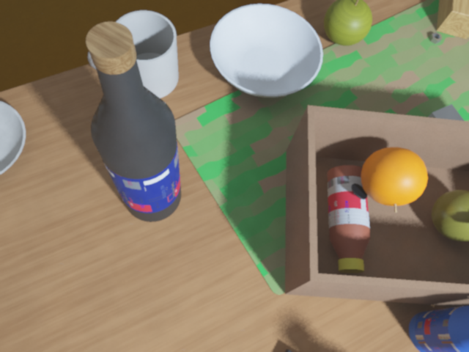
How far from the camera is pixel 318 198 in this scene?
0.557 meters

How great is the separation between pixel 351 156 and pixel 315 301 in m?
0.205

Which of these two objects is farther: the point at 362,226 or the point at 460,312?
the point at 362,226

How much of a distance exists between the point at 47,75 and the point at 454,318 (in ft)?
4.710

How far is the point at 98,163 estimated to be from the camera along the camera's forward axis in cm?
55.2

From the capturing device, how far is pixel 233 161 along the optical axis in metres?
0.569

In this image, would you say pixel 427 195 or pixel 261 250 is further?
pixel 427 195

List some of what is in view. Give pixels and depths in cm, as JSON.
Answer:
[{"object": "bottle", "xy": [133, 127], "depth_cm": 33.1}]

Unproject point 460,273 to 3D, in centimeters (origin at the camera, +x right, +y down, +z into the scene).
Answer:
(29.7, 12.8, 53.5)

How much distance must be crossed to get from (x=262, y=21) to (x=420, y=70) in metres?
0.268

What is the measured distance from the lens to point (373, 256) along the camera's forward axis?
0.533 meters

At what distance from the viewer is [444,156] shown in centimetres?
55.7

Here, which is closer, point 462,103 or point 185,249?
point 185,249

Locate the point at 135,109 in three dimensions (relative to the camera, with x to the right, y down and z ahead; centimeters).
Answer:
(-7.8, -5.2, 32.1)

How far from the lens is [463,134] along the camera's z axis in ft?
1.638

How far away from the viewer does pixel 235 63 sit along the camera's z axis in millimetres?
627

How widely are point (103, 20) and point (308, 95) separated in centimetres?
119.9

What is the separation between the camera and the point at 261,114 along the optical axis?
603 millimetres
